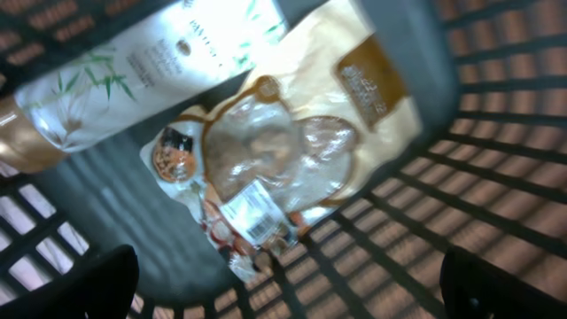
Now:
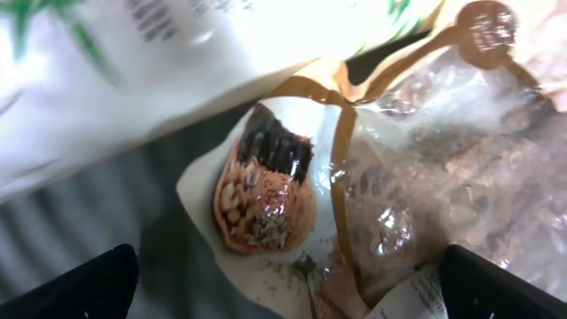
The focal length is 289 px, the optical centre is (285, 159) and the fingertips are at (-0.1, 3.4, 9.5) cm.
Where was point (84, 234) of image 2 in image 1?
[116, 159]
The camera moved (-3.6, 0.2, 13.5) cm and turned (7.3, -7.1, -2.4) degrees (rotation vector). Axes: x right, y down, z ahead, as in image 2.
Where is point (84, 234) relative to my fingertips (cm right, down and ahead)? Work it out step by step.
Match in image 1: (116, 159)
Lens distortion: small
With the camera's turn undone = (116, 159) rotated by (-7.3, 7.1, 2.4) degrees = (160, 189)
Parallax in x = 160 - 84 = 76 px
Pixels from centre = 160 - 285 = -125 px
Depth = (focal length · move right - pixels from centre · move ahead) / parallax = (289 · (-3.6) - (-125) · 13.5) / 76 = (-1040.4 - (-1687.5)) / 76 = 647.1 / 76 = 8.5 cm
Right of the camera = (x - centre x) · depth / focal length = (84 - 285) · 8.5 / 289 = -5.9 cm
Down from the camera = (y - centre y) · depth / focal length = (234 - 159) · 8.5 / 289 = 2.2 cm
Offset = (right, down, depth) - fingertips = (-5.9, 2.2, 8.5) - (-0.1, 3.4, 9.5) = (-5.8, -1.2, -1.0) cm
Is that point where the fingertips would close? no
